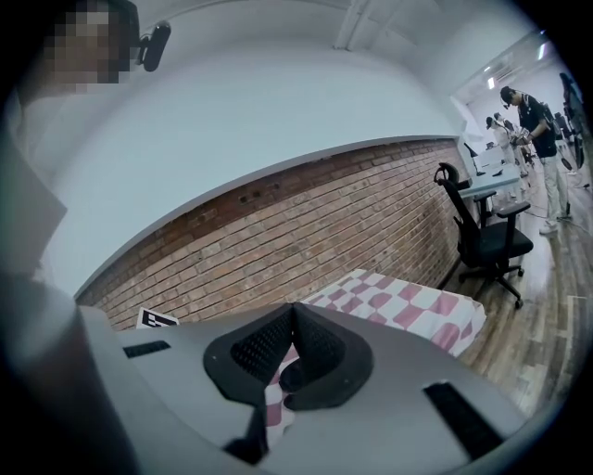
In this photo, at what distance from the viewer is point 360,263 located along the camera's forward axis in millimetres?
787

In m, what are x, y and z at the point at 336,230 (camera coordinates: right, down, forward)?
(0.224, -0.027, 0.774)

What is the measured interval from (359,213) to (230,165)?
2.466 feet

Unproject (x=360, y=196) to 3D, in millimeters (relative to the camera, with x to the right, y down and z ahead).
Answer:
(399, -245, 817)

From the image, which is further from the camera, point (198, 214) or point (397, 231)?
point (397, 231)

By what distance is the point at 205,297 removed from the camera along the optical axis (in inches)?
24.99

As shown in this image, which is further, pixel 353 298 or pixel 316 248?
pixel 316 248

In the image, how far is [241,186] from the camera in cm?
70.0

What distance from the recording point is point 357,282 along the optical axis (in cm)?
62.5

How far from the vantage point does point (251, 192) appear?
0.709 m

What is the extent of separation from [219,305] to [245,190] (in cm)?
63.0

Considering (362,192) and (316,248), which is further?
(362,192)

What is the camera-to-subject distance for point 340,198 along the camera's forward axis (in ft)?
2.598

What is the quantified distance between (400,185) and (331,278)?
87.4cm

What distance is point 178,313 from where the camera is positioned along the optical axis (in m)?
0.597

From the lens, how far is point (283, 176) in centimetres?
74.3

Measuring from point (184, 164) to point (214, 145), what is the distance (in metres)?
0.171
